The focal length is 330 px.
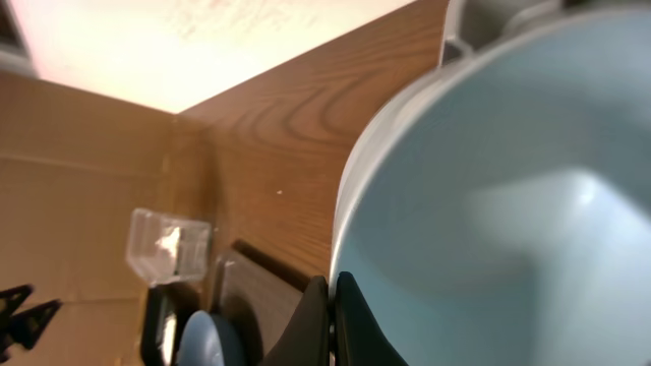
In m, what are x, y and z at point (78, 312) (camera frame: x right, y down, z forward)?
(-0.702, 0.378, 0.942)

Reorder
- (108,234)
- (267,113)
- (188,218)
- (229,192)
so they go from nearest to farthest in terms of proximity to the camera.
1. (267,113)
2. (229,192)
3. (188,218)
4. (108,234)

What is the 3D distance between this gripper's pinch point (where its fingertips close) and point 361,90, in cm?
31.3

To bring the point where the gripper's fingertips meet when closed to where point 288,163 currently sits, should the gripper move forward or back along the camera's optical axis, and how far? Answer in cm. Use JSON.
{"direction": "forward", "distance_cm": 37.9}

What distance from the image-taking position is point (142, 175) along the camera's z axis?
3.374 feet

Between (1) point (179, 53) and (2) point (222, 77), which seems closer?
(1) point (179, 53)

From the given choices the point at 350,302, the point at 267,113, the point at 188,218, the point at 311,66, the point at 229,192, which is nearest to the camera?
the point at 350,302

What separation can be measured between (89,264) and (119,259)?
77mm

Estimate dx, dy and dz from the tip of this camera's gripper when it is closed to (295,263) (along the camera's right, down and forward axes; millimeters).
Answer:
(-34, 71, 330)

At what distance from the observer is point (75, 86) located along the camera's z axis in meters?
0.907

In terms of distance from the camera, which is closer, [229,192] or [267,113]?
[267,113]

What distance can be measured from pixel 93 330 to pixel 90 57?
78.5 cm

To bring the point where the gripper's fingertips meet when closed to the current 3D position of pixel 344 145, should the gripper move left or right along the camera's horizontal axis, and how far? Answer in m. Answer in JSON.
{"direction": "right", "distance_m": 0.026}

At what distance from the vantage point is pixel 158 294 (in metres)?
0.841

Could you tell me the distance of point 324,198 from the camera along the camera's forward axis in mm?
396

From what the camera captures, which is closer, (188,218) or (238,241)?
(238,241)

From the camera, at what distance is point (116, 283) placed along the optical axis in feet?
3.266

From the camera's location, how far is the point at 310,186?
16.63 inches

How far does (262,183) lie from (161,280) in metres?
0.279

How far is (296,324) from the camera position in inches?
2.55

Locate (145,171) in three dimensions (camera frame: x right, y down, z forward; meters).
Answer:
(-0.554, -0.032, 1.032)

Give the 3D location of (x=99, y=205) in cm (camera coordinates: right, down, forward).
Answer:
(-65.7, 7.1, 96.4)

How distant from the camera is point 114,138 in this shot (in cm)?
97.8

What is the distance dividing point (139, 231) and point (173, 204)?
0.114 m

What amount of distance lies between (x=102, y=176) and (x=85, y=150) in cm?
8.3

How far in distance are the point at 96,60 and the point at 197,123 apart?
0.251 meters

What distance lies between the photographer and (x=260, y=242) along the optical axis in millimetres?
505
